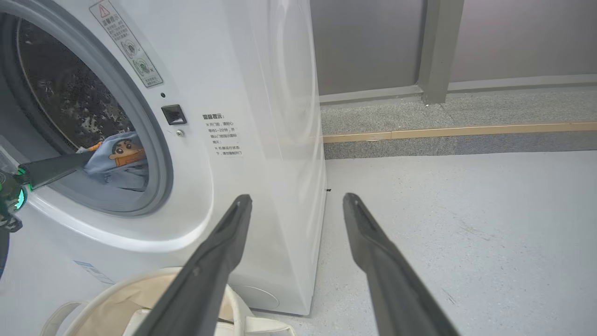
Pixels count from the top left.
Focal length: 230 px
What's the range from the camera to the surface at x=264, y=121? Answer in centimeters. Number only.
25.3
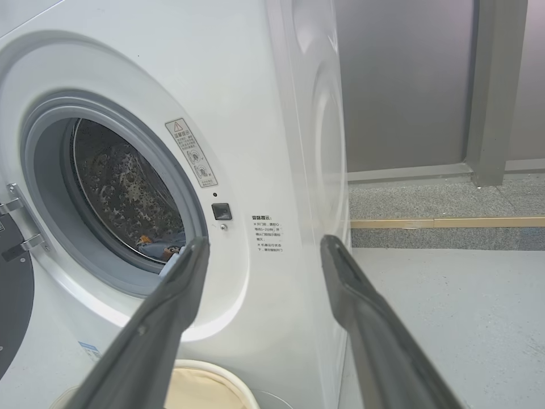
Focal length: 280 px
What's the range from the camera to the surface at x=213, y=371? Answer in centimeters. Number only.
45.9
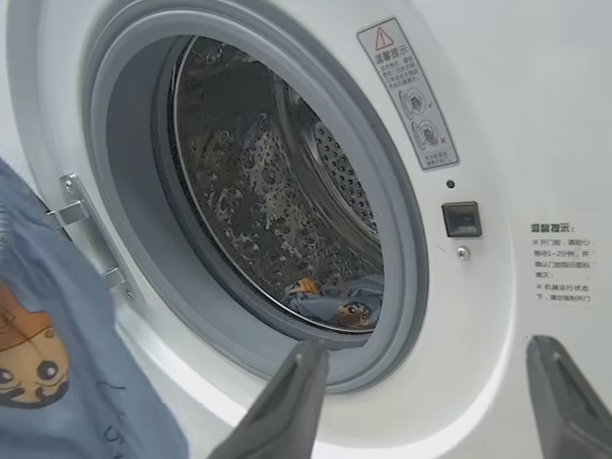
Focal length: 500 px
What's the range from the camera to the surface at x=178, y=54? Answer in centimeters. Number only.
48.8
